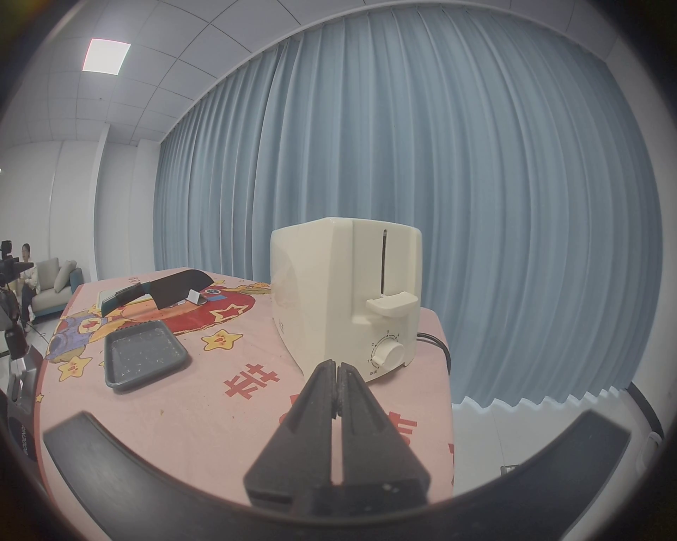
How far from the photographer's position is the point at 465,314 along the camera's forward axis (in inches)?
30.68

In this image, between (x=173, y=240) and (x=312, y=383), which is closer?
(x=312, y=383)

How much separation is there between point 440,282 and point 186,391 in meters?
0.950

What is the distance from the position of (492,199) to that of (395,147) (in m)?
0.542

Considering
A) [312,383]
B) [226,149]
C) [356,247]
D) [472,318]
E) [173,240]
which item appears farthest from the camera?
[173,240]

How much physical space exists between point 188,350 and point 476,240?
1016mm

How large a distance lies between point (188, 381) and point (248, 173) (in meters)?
1.424

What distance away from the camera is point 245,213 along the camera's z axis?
1.220m

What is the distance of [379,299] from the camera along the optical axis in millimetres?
152

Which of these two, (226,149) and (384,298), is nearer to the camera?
(384,298)

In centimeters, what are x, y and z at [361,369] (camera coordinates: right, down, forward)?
(2.1, 9.0, 15.3)

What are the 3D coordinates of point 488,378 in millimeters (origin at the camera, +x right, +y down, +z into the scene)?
(832, 602, 740)

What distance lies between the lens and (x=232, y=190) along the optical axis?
129.0 centimetres

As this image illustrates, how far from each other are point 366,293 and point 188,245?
233.6 cm

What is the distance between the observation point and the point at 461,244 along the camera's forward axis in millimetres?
741

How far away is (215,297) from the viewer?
1.335 feet

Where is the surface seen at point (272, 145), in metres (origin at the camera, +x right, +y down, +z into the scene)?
(-0.460, -0.868, 1.079)

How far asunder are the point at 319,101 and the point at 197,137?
170.9 centimetres

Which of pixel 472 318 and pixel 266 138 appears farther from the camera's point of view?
pixel 266 138

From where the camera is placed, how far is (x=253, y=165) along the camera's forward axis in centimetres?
114.8

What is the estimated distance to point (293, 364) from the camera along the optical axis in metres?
0.198

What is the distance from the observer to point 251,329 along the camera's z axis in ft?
0.898

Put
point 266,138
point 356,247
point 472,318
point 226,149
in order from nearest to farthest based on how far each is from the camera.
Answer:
point 356,247 → point 472,318 → point 266,138 → point 226,149
